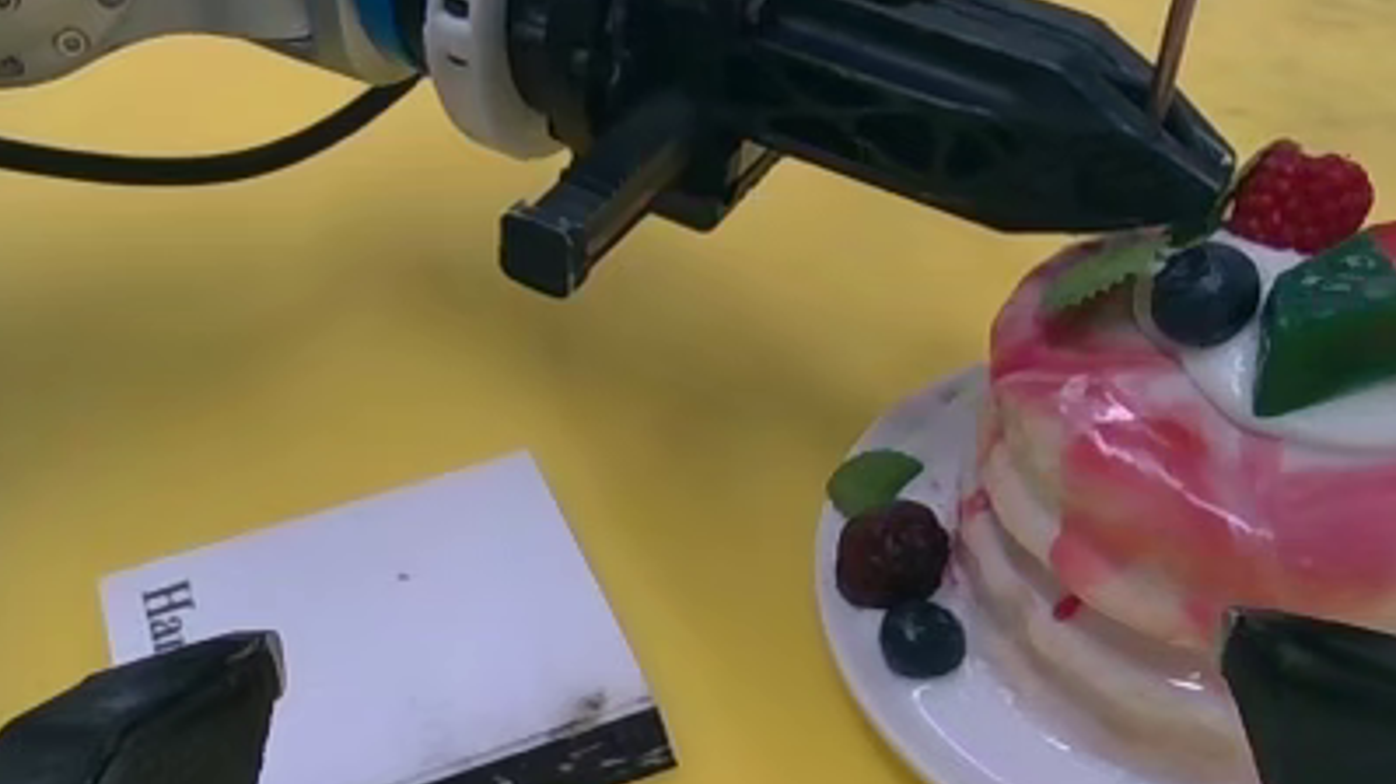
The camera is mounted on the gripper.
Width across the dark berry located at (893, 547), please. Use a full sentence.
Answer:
The width across the dark berry located at (893, 547) works out to 1.9 cm.
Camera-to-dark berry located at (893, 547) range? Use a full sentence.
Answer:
The z-distance from the camera to the dark berry located at (893, 547) is 23.6 cm.
